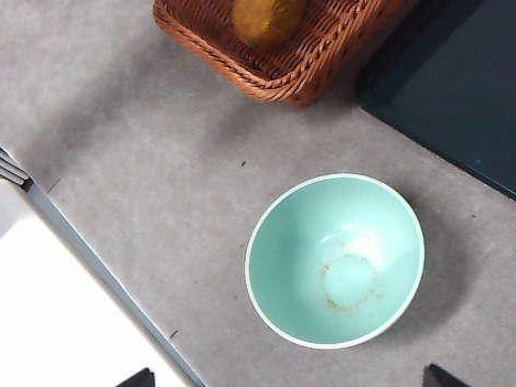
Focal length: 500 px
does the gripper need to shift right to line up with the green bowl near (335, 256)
yes

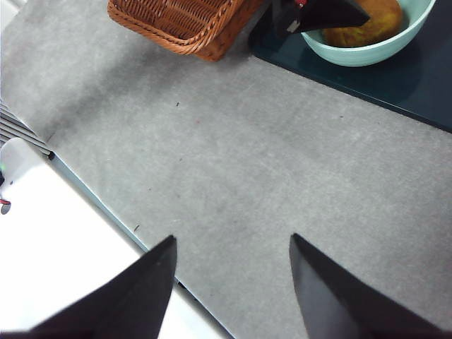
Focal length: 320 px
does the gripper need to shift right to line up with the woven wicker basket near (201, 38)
no

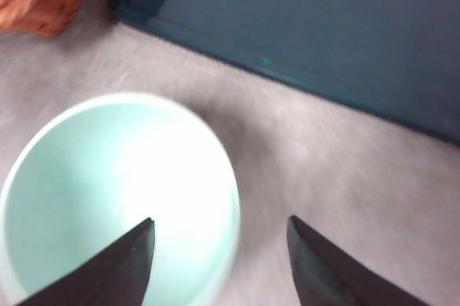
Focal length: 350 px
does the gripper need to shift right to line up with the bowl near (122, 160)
no

